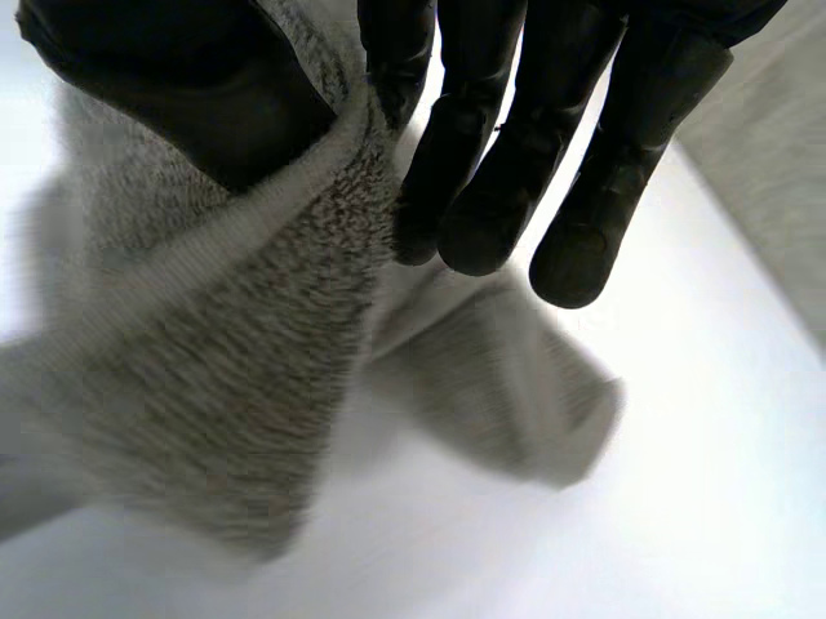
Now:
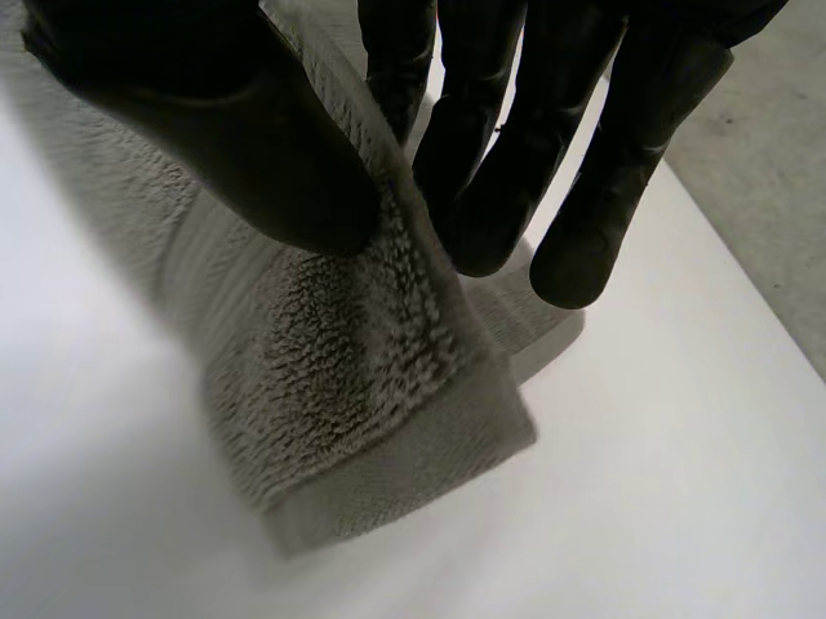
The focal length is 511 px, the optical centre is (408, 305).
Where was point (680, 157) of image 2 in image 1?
[788, 277]
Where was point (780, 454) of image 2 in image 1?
out of view
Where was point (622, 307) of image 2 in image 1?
[744, 468]
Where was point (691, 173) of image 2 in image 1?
[800, 296]
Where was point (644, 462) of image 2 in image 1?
out of view
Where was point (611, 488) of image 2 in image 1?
out of view
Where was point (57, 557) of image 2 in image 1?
out of view
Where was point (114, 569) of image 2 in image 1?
out of view
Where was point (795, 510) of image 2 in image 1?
out of view
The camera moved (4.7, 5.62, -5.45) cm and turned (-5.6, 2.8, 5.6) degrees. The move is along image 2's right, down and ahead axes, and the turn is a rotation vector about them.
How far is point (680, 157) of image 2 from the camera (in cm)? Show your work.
In image 1: (788, 277)
Lens distortion: small
Corrected for the turn = (788, 277) rotated by (5.6, -2.8, -5.6) degrees = (749, 193)
Disparity in x = 749 - 680 = 69 px
Pixels from centre = 749 - 408 = 341 px
Depth = (focal length · move right - pixels from centre · move ahead) / disparity = (511 · 4.7 - 341 · (-5.45)) / 69 = (2401.7 - (-1858.45)) / 69 = 4260.15 / 69 = 61.7 cm
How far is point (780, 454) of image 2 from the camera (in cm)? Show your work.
In image 1: out of view, so can't triangulate
Depth ≈ 45.8 cm
